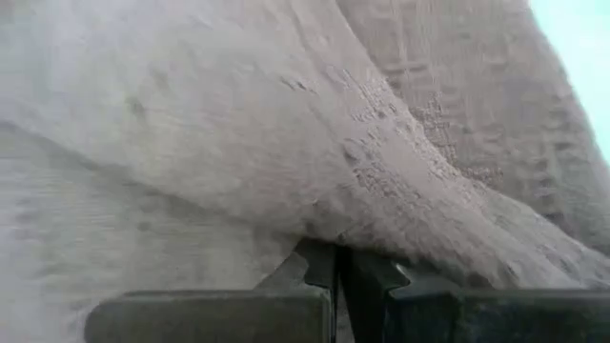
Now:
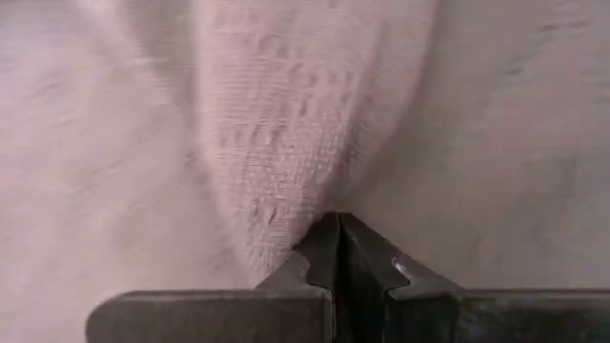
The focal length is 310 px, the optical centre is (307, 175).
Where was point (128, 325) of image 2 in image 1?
on the gripper
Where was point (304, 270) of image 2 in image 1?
on the gripper
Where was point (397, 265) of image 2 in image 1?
on the gripper
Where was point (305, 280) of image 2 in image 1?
on the gripper
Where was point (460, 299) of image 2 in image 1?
on the gripper
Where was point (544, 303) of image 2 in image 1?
on the gripper
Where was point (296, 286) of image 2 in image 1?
on the gripper
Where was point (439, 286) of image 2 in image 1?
on the gripper
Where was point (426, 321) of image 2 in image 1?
on the gripper
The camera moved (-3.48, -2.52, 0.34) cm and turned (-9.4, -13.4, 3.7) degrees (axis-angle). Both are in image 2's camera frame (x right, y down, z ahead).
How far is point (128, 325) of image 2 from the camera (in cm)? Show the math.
Match in image 1: it moves with the camera, so can't triangulate
Depth ≈ 3.6 cm
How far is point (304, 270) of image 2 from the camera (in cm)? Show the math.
Match in image 1: it moves with the camera, so can't triangulate
Depth ≈ 6.6 cm
